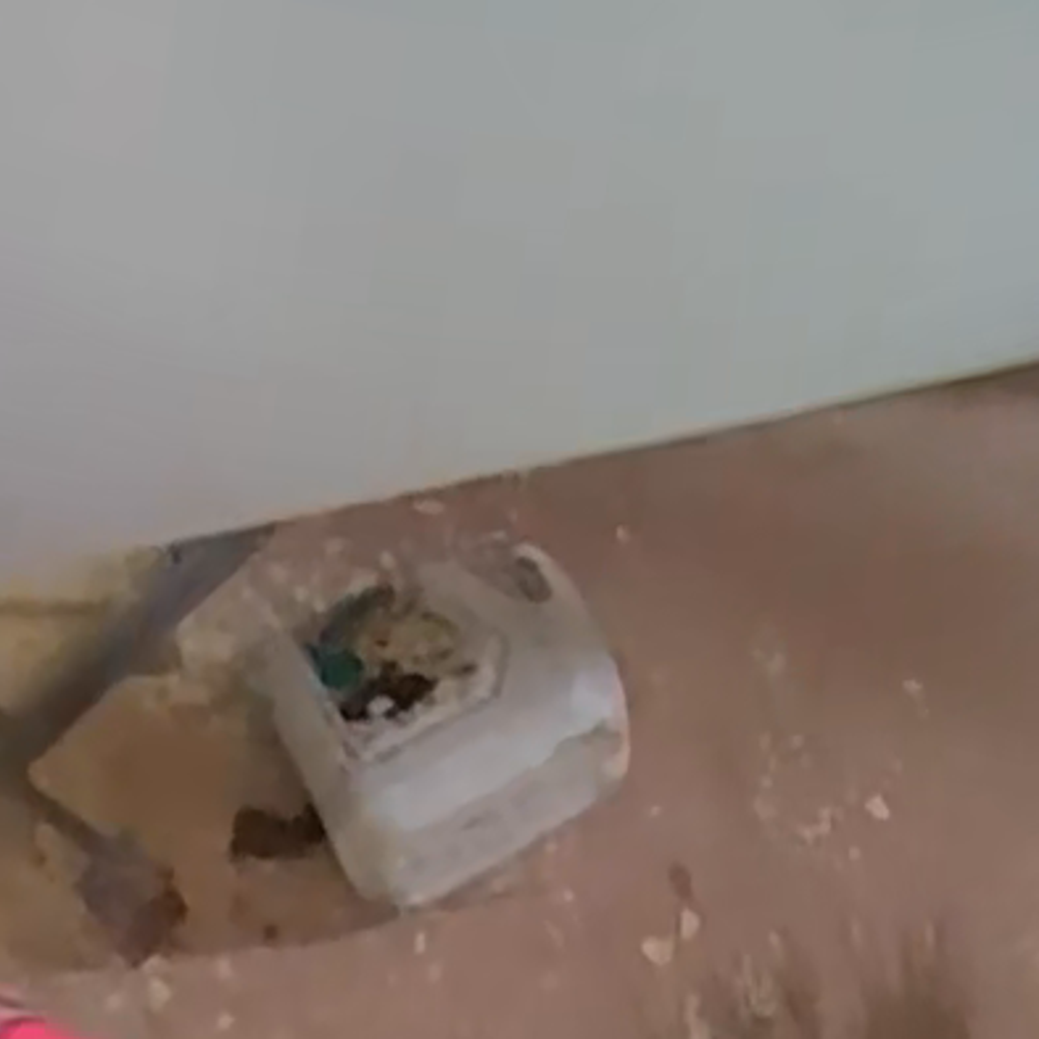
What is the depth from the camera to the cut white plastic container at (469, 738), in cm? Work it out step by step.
Edge pixels: (308, 792), (607, 644)
Real size parallel to the image plane ≈ 16.7 cm
Apparent size = √((607 - 308)² + (792 - 644)²) = 334 px
Focal length ≈ 1580 px
Distance = focal length · real size / apparent size = 1580 · 16.7 / 334 = 79.0 cm
